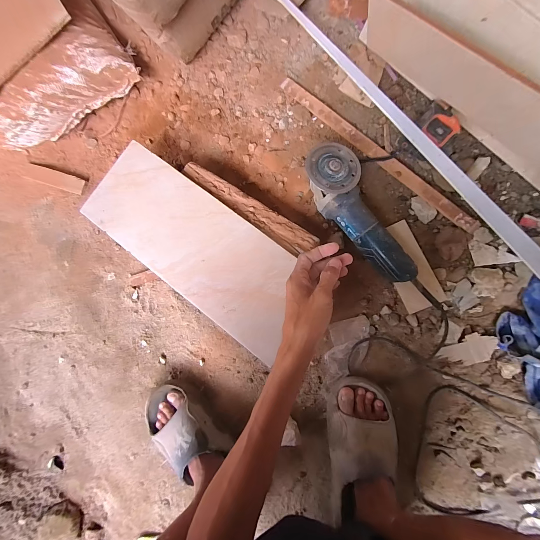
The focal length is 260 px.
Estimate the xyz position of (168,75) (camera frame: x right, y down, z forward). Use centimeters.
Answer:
(-24.2, -46.2, 61.3)

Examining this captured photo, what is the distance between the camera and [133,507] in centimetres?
56.7

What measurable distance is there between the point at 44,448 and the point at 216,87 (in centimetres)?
93.7

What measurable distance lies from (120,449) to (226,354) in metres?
0.330

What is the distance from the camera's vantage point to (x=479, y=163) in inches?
19.55

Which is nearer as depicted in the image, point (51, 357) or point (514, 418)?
point (514, 418)

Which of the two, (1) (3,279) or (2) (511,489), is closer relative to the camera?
(2) (511,489)

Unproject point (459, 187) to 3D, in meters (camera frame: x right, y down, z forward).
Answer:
(0.350, -0.153, 0.475)

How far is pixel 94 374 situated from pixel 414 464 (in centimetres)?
71.8

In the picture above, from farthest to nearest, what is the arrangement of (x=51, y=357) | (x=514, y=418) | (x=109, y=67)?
(x=51, y=357), (x=109, y=67), (x=514, y=418)

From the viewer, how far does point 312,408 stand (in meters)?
0.532

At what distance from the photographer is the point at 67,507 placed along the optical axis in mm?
577

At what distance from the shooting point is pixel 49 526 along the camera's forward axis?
0.565 metres

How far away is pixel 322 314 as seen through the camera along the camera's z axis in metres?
0.332

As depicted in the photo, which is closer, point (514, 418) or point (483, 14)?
point (483, 14)

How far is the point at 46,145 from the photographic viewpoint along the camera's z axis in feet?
2.188

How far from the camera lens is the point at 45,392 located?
0.622 metres

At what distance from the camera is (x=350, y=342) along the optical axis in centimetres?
52.7

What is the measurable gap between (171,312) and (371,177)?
530mm

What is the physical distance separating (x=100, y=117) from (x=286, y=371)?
2.515ft

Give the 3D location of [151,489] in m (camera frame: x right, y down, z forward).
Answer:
(-0.257, 0.476, 0.558)

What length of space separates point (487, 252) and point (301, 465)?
56.0cm

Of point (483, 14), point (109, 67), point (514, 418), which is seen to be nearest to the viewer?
point (483, 14)
